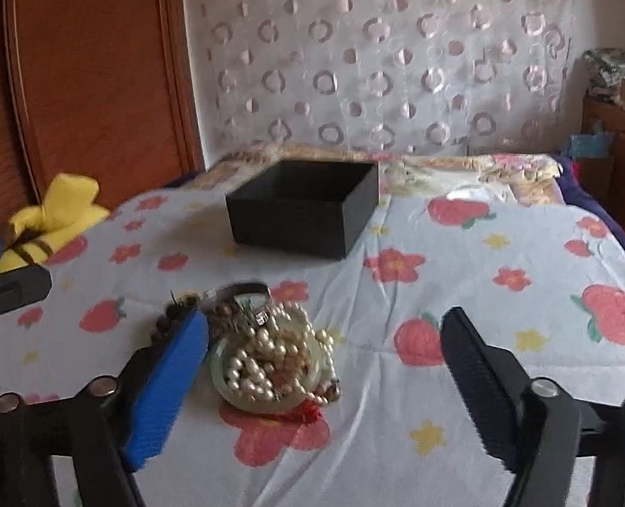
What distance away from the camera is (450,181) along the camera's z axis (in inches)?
45.69

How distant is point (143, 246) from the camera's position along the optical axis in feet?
1.32

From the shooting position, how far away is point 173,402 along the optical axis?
0.280ft

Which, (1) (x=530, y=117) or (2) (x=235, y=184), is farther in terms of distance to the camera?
(1) (x=530, y=117)

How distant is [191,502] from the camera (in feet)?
0.51

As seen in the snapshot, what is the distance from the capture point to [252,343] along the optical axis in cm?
23.4

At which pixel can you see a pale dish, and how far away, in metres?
(266, 365), 0.228 metres

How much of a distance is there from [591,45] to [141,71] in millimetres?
2312

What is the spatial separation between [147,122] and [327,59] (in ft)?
3.95

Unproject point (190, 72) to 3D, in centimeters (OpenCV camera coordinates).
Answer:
(-82.4, -118.7, 212.9)

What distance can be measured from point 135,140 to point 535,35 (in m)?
2.05

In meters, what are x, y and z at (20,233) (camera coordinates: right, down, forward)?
(-0.601, -0.024, 0.577)

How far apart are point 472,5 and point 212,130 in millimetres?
1822

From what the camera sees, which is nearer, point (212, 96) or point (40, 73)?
point (40, 73)

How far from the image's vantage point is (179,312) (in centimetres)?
27.1

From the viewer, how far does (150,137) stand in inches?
46.68

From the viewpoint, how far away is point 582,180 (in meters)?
1.39
